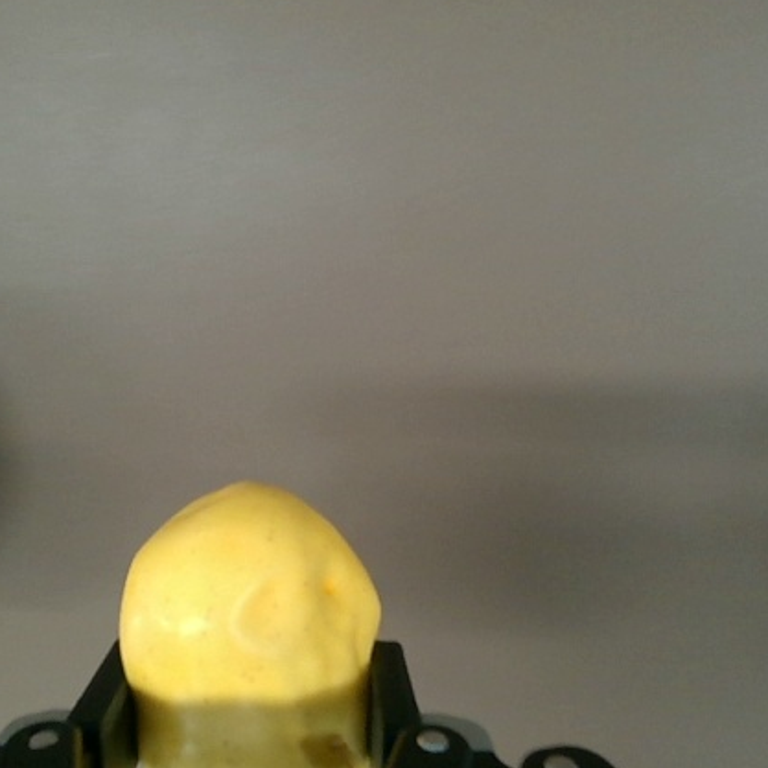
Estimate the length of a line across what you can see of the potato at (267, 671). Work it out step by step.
Physical size ~ 4.9 cm
Opposite edges: (124, 671), (369, 671)
Size in pixels = 369 - 124 = 245 px
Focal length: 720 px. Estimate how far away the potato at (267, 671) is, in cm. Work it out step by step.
Depth = focal length * physical size / size in pixels = 720 * 4.9 / 245 = 14.4 cm
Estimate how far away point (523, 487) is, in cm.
35.0
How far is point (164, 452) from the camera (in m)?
0.365
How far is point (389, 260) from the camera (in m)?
0.333
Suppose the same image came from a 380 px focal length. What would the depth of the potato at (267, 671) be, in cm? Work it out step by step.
Depth = focal length * physical size / size in pixels = 380 * 4.9 / 245 = 7.6 cm
